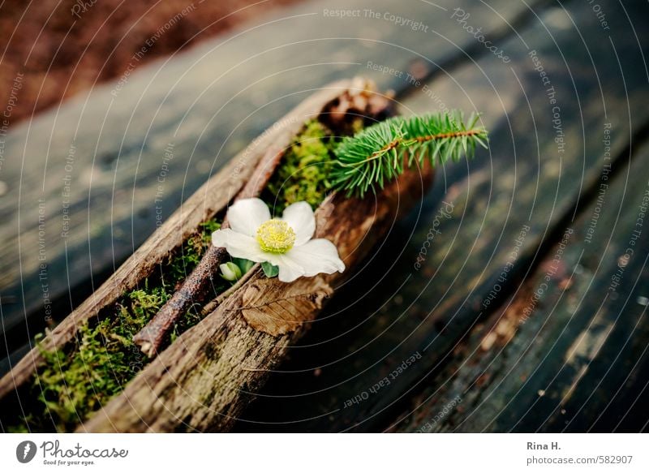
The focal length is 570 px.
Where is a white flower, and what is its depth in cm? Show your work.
Pixel: (278, 239)
Opposite edges: (228, 221), (343, 264)
Apparent span = sqrt((343 - 228)**2 + (264 - 221)**2) = 123 px
Actual span ~ 5.6 cm
Distance from the camera = focal length * actual span / apparent span = 570 * 5.6 / 123 = 26.0 cm
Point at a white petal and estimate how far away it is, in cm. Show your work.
Pixel: (315, 257)
Opposite edges: (282, 255), (344, 263)
Apparent span = sqrt((344 - 282)**2 + (263 - 255)**2) = 63 px
Actual span ~ 2.9 cm
Distance from the camera = focal length * actual span / apparent span = 570 * 2.9 / 63 = 26.2 cm
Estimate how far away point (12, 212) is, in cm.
34.9
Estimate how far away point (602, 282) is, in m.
0.340
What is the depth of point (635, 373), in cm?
31.4
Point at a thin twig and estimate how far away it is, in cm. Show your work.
Pixel: (203, 268)
Opposite edges: (146, 354), (281, 149)
Apparent span = sqrt((281 - 146)**2 + (354 - 149)**2) = 245 px
Actual span ~ 10.9 cm
Distance from the camera = focal length * actual span / apparent span = 570 * 10.9 / 245 = 25.4 cm
